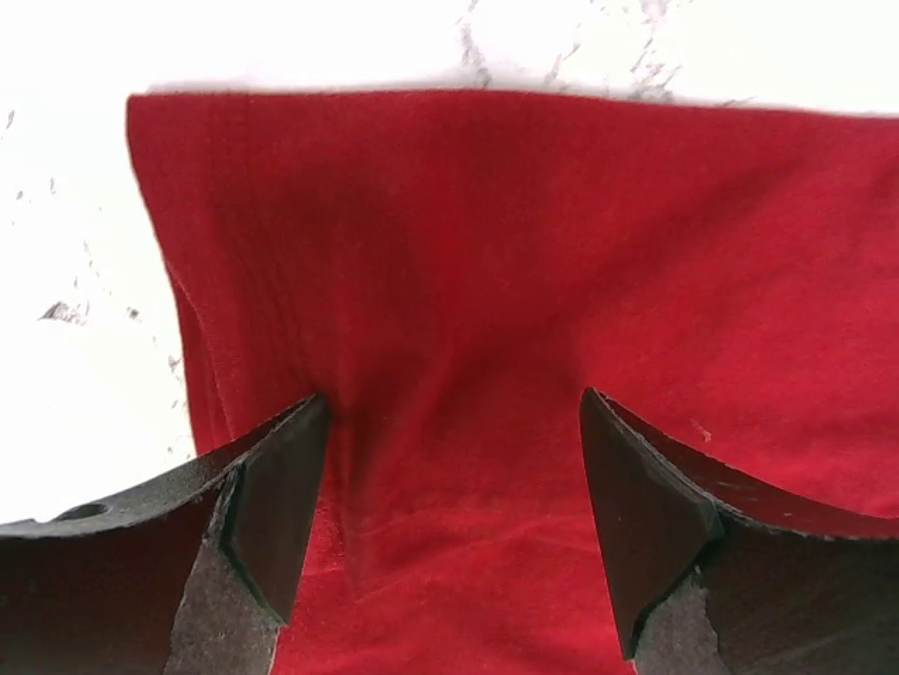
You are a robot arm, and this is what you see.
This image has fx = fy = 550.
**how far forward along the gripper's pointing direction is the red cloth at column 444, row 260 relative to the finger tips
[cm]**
About 2.4cm, forward only.

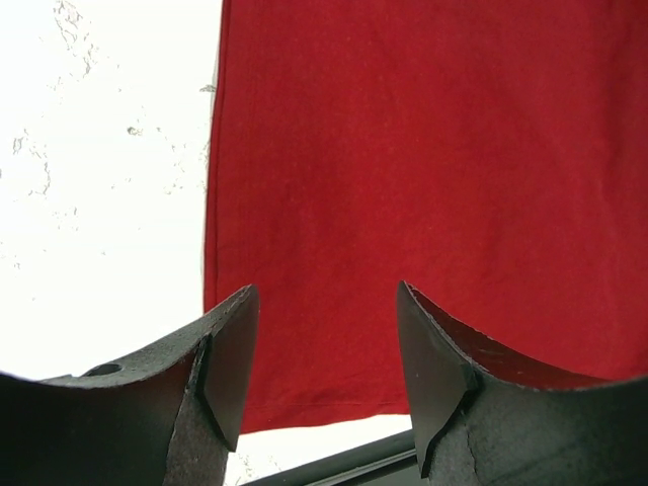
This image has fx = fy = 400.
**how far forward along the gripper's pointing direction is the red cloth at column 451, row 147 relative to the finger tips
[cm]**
About 21.7cm, forward only.

